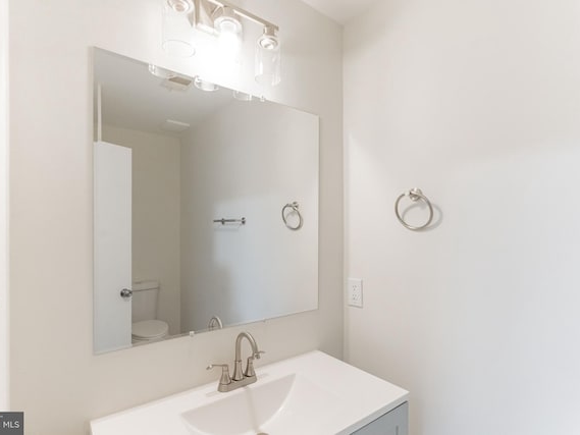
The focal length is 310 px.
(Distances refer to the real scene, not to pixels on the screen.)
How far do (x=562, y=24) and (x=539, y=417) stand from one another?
3.95 feet

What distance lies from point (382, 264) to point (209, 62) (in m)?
1.08

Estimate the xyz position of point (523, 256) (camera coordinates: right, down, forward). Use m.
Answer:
(0.75, 0.13, 1.02)

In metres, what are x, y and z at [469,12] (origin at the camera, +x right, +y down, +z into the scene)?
(0.65, -0.75, 1.15)

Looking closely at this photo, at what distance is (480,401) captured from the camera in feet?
3.59

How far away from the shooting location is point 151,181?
1.01 m

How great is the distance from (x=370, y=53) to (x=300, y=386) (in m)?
1.46

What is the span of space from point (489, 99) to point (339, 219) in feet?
2.48

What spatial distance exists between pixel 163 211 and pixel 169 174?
0.42 ft

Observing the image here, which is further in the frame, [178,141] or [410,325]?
[410,325]

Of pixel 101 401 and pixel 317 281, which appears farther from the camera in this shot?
pixel 317 281

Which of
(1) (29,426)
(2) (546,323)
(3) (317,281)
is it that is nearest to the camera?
(1) (29,426)

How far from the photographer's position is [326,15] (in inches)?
57.8

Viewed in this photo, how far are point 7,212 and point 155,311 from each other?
487mm

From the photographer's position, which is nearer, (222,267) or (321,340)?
(222,267)

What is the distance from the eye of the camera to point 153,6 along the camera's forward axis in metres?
0.97

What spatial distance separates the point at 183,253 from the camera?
108 cm

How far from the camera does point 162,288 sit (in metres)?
1.02

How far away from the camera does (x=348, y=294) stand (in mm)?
1515

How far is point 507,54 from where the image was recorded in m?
1.06

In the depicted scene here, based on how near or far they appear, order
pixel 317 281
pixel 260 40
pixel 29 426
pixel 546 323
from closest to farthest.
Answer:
1. pixel 29 426
2. pixel 546 323
3. pixel 260 40
4. pixel 317 281

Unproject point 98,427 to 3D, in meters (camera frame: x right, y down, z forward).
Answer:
(-0.52, 0.57, 0.82)

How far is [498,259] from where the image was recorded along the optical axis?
42.1 inches
